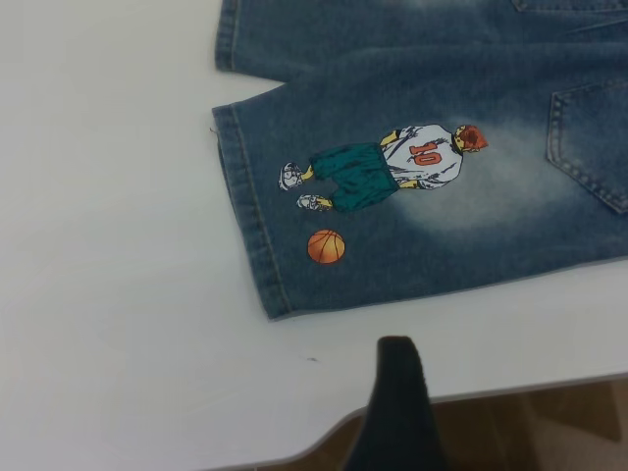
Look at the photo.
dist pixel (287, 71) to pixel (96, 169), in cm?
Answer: Around 18.1 cm.
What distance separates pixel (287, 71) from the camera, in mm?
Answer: Around 527 mm.
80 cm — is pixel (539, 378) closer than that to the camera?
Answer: Yes.
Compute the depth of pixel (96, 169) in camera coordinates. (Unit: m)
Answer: Around 0.476 m.
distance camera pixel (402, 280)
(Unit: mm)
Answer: Around 425 mm.
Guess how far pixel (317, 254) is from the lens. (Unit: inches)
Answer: Around 17.1 in.
